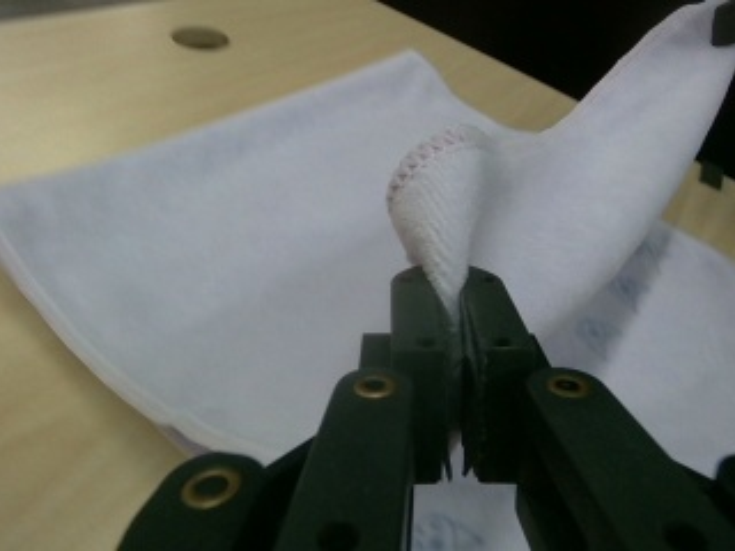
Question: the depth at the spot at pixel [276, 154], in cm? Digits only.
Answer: 35.4

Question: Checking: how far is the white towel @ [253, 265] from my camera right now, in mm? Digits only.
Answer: 281

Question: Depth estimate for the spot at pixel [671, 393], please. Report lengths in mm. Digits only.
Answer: 267

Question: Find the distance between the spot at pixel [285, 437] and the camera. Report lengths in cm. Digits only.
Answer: 21.7

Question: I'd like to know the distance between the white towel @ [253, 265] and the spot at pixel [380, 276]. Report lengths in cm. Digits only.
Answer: 7.1

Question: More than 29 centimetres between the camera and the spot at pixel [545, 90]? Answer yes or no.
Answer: yes

